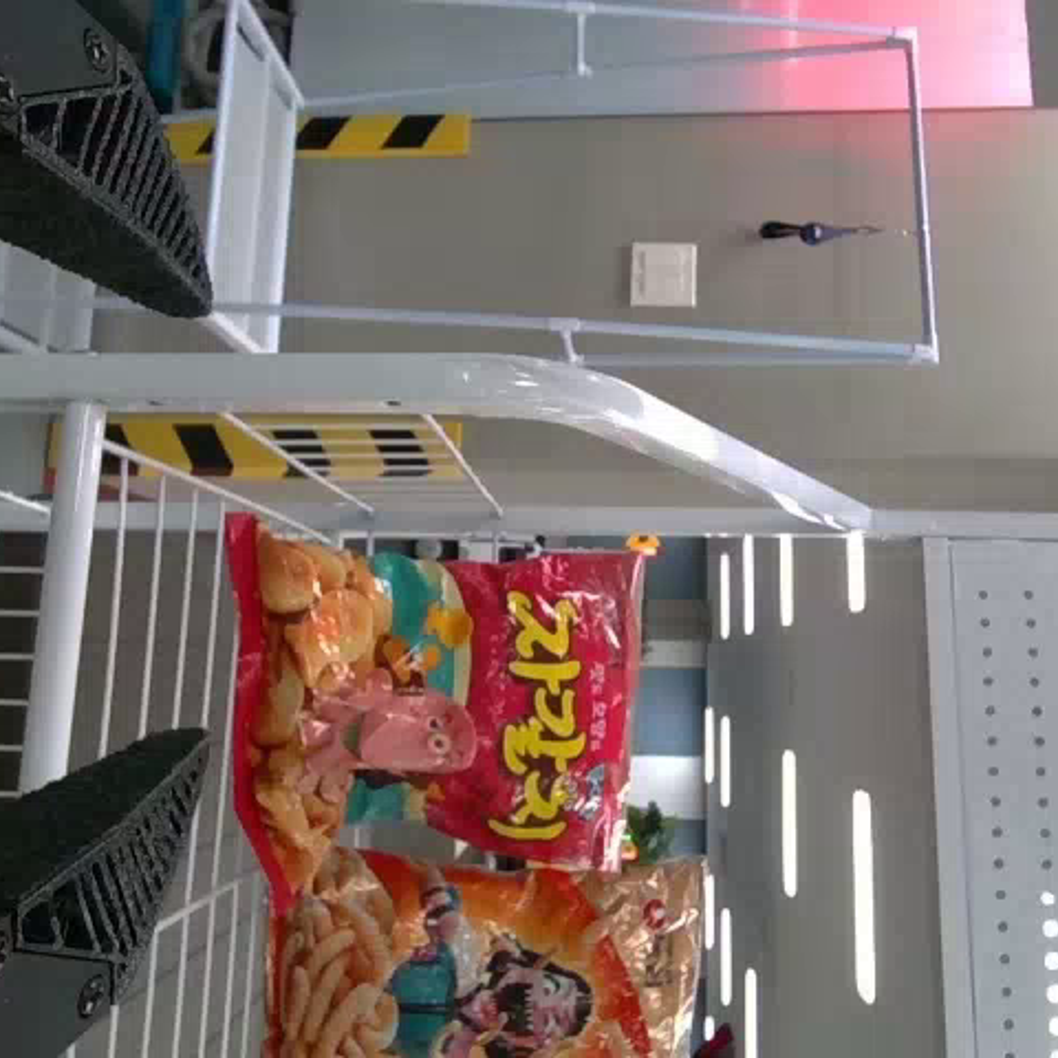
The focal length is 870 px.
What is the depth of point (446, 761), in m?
0.380
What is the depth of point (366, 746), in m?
0.376
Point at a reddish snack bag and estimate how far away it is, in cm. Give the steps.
Location: (554, 649)
Edges: (522, 855), (547, 555)
Apparent span = √((547 − 522)² + (855 − 555)²) = 301 px
True span ≈ 15.0 cm
Distance = focal length × true span / apparent span = 870 × 15.0 / 301 = 43.4 cm
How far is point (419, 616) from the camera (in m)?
0.412
